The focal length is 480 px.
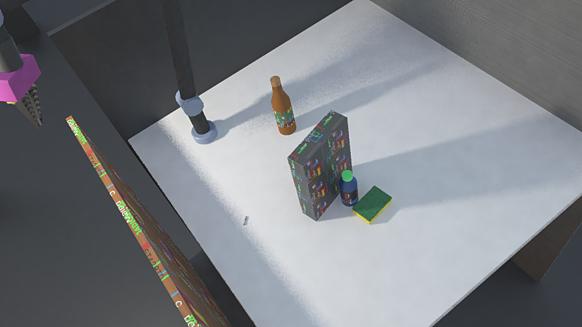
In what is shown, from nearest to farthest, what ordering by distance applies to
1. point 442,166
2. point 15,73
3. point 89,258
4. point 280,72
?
point 15,73, point 442,166, point 280,72, point 89,258

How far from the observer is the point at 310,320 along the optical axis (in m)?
1.22

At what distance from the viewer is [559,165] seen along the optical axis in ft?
4.47

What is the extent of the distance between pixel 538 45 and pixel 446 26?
348 millimetres

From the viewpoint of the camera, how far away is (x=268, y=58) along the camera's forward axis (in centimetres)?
181.3

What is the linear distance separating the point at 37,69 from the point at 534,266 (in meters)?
2.00

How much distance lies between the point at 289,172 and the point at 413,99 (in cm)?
48.6

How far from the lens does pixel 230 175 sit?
152.5cm

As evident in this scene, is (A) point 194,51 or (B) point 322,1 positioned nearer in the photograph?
(A) point 194,51

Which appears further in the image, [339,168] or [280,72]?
[280,72]

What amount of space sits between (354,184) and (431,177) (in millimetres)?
253

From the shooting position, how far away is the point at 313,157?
117.4cm

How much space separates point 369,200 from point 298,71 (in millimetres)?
620

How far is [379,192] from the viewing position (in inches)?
54.11

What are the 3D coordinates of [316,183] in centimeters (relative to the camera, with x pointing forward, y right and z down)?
(125.7, 6.6, 5.4)

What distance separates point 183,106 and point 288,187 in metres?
0.41

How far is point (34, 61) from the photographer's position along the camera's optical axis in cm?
119.4

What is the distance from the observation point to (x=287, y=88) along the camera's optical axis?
1.71 meters

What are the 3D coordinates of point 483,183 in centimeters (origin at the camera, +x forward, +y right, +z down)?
(136.6, 55.1, 5.9)

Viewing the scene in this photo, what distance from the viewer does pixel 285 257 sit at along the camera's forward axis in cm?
133.1

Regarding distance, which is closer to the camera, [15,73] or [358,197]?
[15,73]

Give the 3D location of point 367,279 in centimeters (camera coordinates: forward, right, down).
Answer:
(125.9, 20.1, 30.6)

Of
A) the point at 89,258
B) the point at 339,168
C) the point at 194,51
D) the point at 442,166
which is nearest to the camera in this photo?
the point at 339,168
